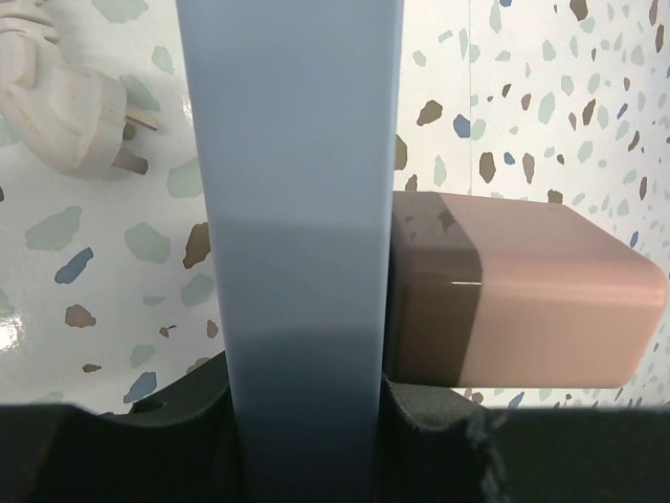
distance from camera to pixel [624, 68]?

Looks like 12.0 inches.

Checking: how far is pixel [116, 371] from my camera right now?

The depth is 6.5 inches.

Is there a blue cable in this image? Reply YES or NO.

NO

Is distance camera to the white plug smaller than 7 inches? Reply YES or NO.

YES

